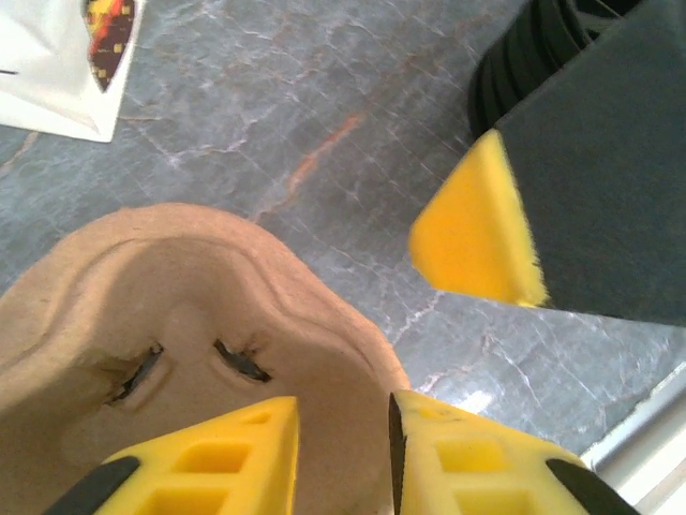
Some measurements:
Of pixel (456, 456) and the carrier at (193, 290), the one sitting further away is the carrier at (193, 290).
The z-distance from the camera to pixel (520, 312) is 0.203 metres.
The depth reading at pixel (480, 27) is 0.238 metres.
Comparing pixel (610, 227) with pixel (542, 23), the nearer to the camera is pixel (610, 227).
